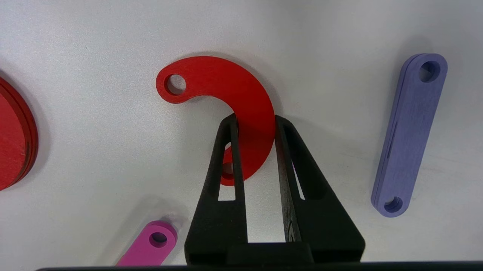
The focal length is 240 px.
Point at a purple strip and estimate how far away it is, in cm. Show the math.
Position in the image: (409, 135)
Edges: (384, 216), (428, 53)
Apparent size = √((428 - 384)² + (216 - 53)²) = 169 px
True size ≈ 8.7 cm
Distance from the camera = focal length · true size / apparent size = 240 · 8.7 / 169 = 12.4 cm
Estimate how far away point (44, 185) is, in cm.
13.5
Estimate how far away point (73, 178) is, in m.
0.134
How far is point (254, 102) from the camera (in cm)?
11.2
